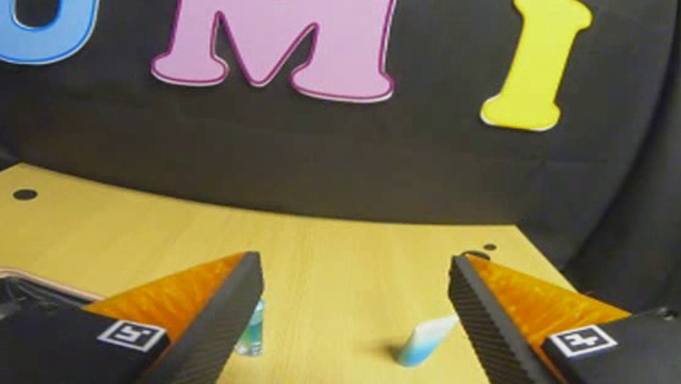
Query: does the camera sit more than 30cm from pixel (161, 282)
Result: no
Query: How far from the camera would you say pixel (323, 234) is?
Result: ~68.5cm
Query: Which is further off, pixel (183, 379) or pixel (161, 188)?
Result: pixel (161, 188)
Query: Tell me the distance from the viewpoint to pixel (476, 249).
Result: ~69.4cm
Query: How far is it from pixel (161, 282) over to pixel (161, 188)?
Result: ~61.2cm
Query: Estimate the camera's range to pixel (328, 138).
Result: ~61.2cm
